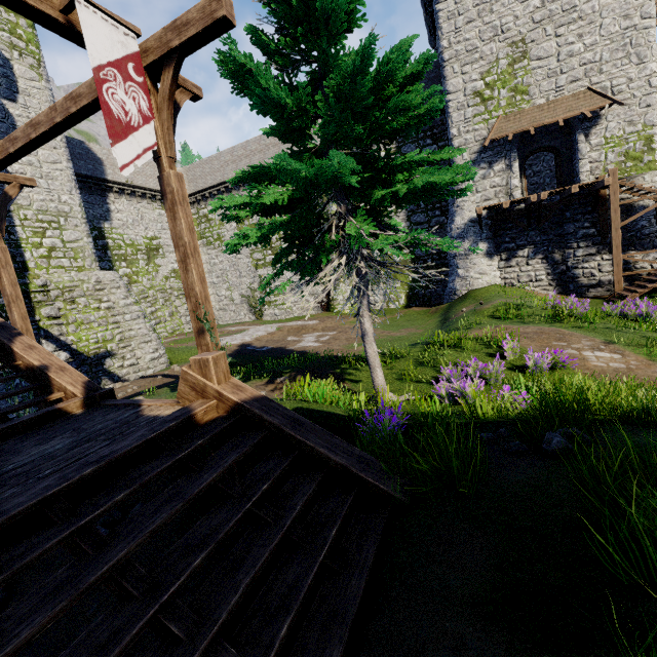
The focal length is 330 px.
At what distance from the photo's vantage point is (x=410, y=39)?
22.8ft

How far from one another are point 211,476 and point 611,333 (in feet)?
40.6

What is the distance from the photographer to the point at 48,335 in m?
13.9

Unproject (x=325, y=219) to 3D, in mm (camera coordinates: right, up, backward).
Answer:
(-61, 2597, -7805)

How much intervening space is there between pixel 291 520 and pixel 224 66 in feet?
23.5

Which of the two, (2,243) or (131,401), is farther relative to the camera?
(2,243)

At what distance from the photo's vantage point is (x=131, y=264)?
27359mm

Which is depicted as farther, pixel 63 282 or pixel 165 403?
pixel 63 282

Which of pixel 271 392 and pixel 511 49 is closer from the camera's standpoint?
pixel 271 392

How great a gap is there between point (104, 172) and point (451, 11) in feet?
85.8

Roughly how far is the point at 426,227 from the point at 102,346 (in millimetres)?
22044

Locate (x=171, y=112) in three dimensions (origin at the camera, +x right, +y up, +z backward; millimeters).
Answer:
(-2558, 3531, -5367)

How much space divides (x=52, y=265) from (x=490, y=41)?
85.1 feet

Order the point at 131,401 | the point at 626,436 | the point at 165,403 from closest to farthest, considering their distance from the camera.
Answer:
the point at 626,436 < the point at 165,403 < the point at 131,401

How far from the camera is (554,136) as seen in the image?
19.0 m

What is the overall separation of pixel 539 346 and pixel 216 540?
1008 cm

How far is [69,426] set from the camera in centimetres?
442

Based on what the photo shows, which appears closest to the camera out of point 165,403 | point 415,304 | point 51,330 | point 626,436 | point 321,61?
point 626,436

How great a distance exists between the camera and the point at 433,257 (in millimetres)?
25000

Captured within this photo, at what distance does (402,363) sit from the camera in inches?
400

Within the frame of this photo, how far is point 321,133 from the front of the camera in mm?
6633

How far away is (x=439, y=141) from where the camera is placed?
76.5 feet

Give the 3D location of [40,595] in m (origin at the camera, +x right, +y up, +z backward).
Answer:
(-1.77, -1.64, -2.02)
